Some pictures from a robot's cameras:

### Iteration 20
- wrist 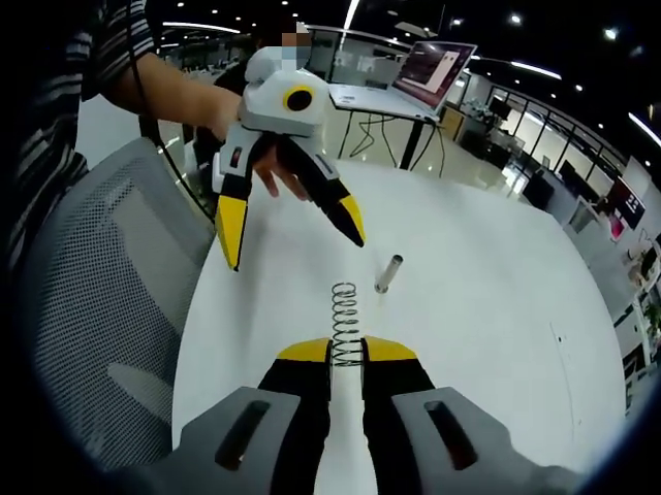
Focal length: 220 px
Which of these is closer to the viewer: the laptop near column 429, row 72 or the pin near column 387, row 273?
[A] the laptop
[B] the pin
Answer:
B
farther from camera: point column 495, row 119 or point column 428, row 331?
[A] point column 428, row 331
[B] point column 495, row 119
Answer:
B
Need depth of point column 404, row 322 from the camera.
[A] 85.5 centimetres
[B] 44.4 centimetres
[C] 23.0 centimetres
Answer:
C

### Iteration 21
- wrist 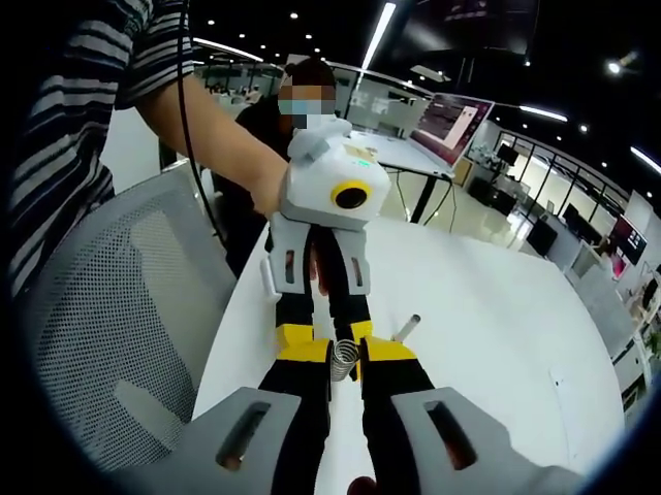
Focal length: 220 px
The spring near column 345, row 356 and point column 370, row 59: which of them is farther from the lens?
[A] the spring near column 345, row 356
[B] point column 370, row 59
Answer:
B
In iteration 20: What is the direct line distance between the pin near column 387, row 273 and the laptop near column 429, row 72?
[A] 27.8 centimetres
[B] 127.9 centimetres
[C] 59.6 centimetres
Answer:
C

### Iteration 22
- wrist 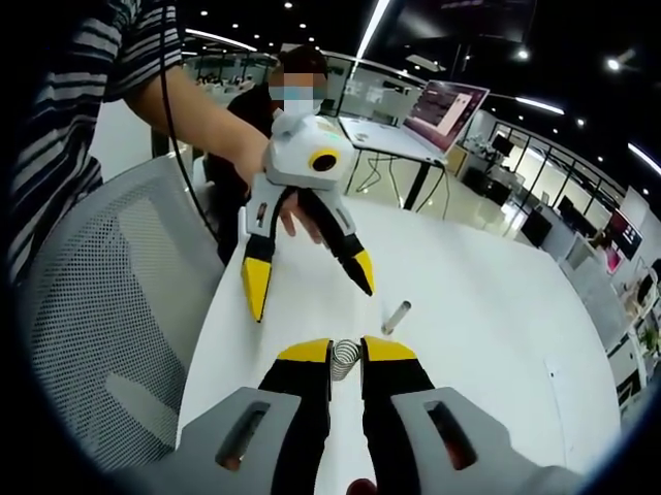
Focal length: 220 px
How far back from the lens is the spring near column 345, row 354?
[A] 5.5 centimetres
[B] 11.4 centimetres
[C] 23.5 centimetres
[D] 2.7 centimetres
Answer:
B

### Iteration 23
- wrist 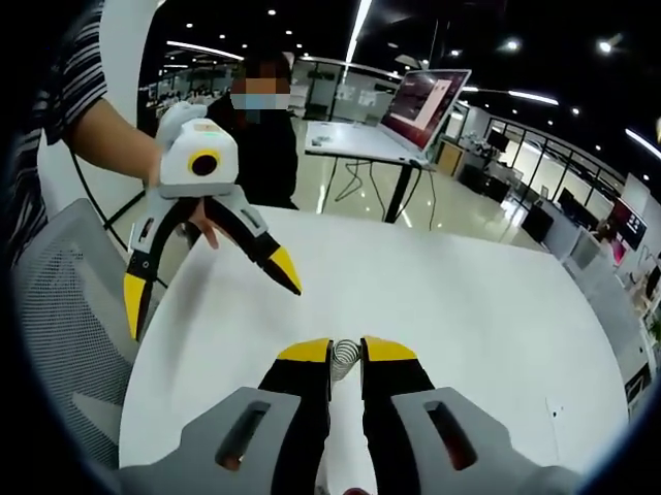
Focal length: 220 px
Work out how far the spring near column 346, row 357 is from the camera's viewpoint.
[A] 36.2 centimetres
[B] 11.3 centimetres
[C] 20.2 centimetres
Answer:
B
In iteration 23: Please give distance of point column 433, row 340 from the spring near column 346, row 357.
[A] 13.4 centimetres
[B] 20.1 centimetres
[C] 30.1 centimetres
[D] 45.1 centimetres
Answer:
B
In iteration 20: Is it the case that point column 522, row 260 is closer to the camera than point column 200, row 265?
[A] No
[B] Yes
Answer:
A
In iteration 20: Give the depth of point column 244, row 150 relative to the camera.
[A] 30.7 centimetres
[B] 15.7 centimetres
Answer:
B
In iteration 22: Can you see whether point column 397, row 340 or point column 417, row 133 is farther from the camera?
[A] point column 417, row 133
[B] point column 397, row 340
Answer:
A
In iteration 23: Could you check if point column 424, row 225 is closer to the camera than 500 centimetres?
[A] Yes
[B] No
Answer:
A
